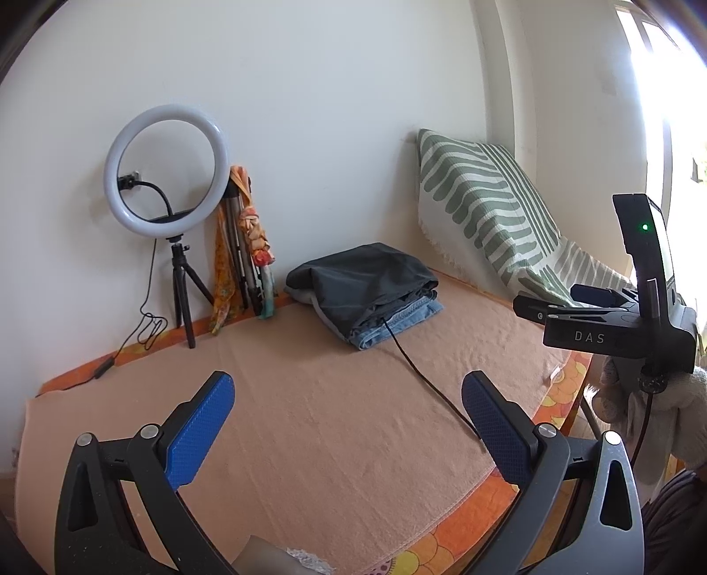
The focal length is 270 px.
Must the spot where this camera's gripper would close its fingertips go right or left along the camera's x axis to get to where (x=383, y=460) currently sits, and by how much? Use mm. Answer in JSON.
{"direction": "right", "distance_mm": 41}

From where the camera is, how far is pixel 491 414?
0.076 metres

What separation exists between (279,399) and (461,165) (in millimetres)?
737

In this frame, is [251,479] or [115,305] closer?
[251,479]

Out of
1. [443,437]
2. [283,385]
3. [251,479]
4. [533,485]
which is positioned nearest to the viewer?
[533,485]

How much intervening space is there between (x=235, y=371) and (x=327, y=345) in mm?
169

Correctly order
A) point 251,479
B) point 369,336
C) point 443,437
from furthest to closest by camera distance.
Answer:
point 369,336 > point 443,437 > point 251,479

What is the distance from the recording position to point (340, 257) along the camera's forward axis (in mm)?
634

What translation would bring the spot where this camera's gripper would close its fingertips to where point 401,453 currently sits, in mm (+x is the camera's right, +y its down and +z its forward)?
(63, 156, 150)

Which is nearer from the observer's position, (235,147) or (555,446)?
(555,446)

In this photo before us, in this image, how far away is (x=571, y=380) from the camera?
1.084 ft

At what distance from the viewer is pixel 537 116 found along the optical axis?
0.927 meters

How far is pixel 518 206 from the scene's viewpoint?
2.545ft

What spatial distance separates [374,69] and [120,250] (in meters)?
0.784

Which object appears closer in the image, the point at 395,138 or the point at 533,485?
the point at 533,485

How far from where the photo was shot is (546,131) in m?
0.928

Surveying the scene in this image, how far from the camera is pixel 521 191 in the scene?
2.686 ft

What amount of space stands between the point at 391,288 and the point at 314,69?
1.842ft

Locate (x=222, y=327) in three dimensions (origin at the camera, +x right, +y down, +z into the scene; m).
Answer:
(-0.269, 0.073, 0.536)

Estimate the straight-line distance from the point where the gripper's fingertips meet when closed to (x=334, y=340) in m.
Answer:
0.367

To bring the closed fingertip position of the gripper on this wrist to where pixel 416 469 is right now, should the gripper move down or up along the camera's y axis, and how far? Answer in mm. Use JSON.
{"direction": "down", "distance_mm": 166}

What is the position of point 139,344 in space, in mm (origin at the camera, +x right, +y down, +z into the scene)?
(-461, 112, 462)

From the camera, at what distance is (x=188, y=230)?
0.446 metres

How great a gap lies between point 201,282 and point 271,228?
0.205 m

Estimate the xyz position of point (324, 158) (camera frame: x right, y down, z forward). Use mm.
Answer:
(-61, -332, 613)

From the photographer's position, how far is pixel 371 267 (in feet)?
1.933

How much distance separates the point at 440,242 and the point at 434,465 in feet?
2.023
